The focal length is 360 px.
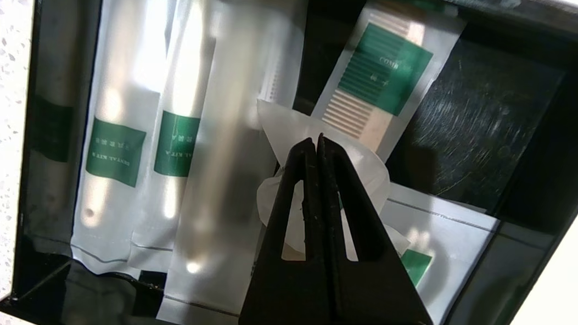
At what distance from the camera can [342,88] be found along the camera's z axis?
15.0 cm

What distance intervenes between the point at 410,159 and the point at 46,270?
0.183 metres

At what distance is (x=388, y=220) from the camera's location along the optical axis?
0.162 metres

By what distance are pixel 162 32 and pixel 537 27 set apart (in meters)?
0.135

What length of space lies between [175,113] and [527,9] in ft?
0.422

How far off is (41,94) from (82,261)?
0.306ft

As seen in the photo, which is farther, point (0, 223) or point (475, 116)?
point (0, 223)

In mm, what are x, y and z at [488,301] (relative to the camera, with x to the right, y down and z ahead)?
(85, 59, 149)

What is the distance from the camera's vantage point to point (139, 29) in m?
0.152

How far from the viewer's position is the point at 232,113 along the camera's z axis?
6.13 inches

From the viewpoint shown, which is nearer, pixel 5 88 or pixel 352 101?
pixel 352 101

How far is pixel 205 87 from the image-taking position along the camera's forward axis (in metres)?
0.154

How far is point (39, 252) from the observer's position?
0.167 metres

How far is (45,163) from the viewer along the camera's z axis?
6.38 inches

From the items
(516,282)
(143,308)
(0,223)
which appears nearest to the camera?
(516,282)

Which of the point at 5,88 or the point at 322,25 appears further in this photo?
the point at 5,88

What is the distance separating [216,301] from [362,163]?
0.103 m

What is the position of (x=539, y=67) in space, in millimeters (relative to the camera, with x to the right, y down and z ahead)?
(100, -38, 142)

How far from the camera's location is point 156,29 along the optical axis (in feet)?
0.498

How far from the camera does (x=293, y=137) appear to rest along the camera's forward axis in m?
0.142

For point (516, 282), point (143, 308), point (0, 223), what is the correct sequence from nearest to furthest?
point (516, 282)
point (143, 308)
point (0, 223)

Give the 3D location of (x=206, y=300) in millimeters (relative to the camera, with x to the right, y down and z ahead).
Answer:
(-42, 70, 181)

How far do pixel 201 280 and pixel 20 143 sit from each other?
122 mm
